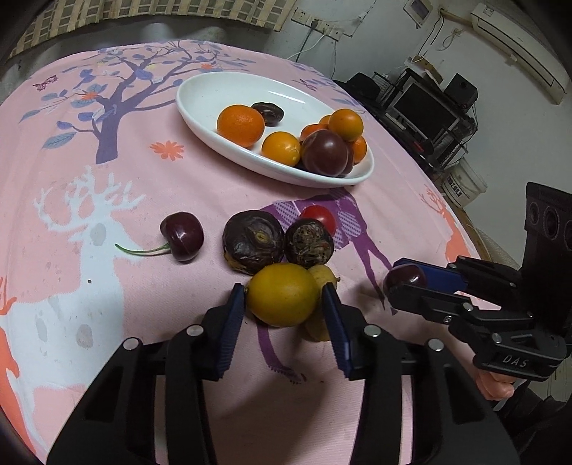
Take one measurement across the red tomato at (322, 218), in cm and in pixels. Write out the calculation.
Physical size ≈ 3.0 cm
Endpoints: (304, 208), (337, 226)
Size in the image = sqrt((337 - 304)^2 + (226 - 208)^2) = 38 px
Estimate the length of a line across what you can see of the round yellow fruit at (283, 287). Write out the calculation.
Physical size ≈ 3.6 cm
Endpoints: (279, 327), (286, 263)
Size in the image = sqrt((286 - 279)^2 + (327 - 263)^2) = 64 px
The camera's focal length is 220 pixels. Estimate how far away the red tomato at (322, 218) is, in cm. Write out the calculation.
Distance = focal length * physical size / size in the image = 220 * 3.0 / 38 = 17.4 cm
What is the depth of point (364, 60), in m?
1.019
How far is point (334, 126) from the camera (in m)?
0.206
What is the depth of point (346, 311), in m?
0.093
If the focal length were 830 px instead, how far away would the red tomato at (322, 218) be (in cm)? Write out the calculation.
Distance = focal length * physical size / size in the image = 830 * 3.0 / 38 = 65.5 cm
